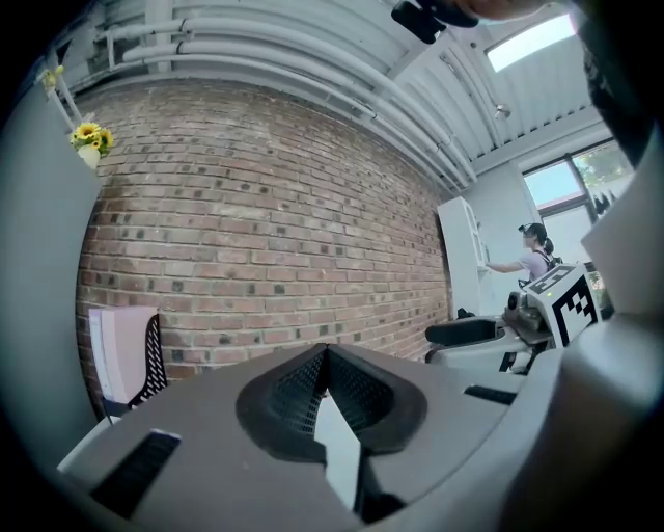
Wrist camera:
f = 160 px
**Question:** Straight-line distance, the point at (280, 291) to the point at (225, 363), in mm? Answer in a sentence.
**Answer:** The Euclidean distance from the point at (280, 291) to the point at (225, 363) measures 327 millimetres.

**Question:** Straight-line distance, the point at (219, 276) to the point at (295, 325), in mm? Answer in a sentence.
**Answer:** The Euclidean distance from the point at (219, 276) to the point at (295, 325) measures 330 millimetres.

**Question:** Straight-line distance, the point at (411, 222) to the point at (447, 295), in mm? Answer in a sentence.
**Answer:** The Euclidean distance from the point at (411, 222) to the point at (447, 295) measures 825 millimetres.

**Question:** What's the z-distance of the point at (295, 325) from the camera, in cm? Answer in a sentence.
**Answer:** From the lens, the point at (295, 325) is about 57.6 centimetres away.

